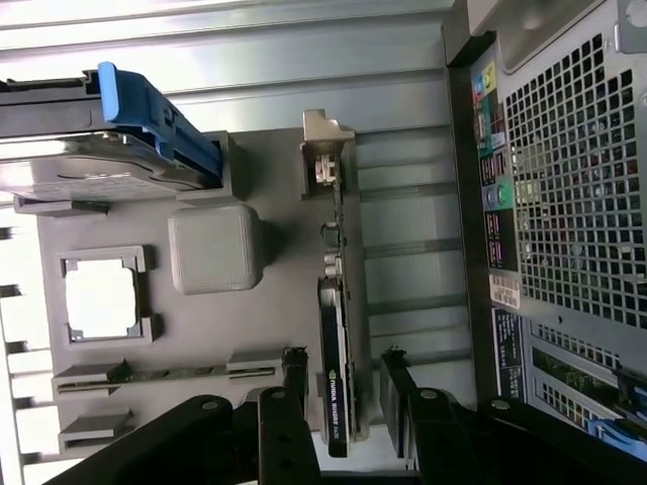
pixel <557, 217> range from camera (centimeters)	18.5
distance camera to the gpu at <338, 333> (centimeters)	19.8
camera range to pixel <594, 421> (centimeters)	17.0
farther of pixel <266, 269> and pixel <589, 290>	pixel <266, 269>
distance camera to pixel <386, 18> (centimeters)	26.8
pixel <156, 277> range from camera (centimeters)	26.9
